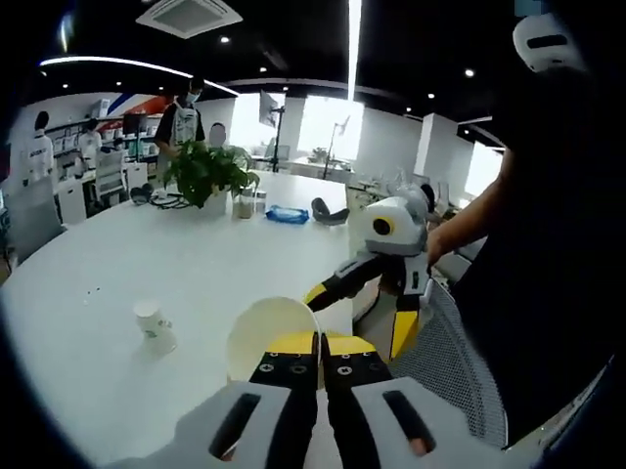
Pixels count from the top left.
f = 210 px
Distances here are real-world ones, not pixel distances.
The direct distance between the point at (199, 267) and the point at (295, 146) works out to 5.40 m.
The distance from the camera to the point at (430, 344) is 0.24 m.
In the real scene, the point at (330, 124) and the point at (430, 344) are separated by 5.74 m, point to point.
